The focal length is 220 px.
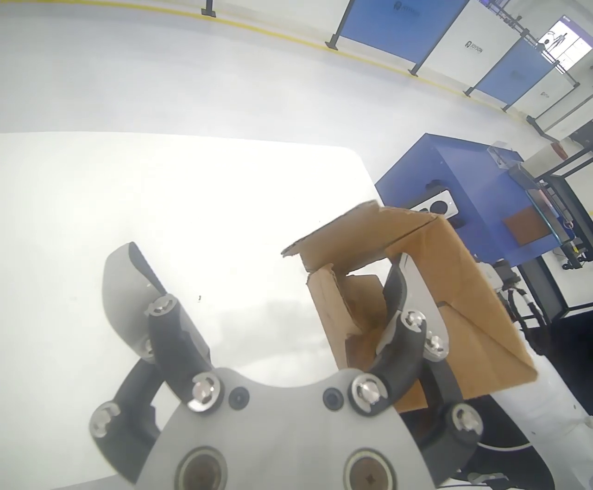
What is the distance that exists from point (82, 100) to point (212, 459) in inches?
80.91

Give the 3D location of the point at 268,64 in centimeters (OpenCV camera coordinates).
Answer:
(-18.8, -177.7, 211.2)

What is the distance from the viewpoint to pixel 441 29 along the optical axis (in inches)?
103.58

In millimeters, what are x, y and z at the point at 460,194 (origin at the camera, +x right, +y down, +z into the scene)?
(431, -126, 537)

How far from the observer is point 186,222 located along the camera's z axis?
430 millimetres

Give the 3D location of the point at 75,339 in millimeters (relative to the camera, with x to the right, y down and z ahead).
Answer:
(-306, 136, 299)

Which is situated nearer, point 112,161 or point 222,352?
point 222,352

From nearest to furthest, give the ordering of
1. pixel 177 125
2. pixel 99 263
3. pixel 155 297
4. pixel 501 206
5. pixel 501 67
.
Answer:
1. pixel 155 297
2. pixel 99 263
3. pixel 501 206
4. pixel 177 125
5. pixel 501 67

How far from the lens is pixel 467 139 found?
2815 mm

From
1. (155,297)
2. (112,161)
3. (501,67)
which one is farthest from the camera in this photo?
(501,67)

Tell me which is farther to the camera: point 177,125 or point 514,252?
point 177,125

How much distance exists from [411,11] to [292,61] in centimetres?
169.7

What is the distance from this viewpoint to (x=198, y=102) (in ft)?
5.29

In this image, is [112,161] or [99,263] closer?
[99,263]

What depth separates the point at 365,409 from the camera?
0.05 m

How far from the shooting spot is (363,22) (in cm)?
249.3

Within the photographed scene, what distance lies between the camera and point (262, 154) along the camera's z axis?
1.867 ft

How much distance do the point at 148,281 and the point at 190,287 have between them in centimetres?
33.0

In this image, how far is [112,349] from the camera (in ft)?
1.01

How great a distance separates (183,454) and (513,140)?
5.44 m

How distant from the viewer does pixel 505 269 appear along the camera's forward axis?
17.3cm

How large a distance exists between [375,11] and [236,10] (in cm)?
161.0

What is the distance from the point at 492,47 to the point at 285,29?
10.176 ft
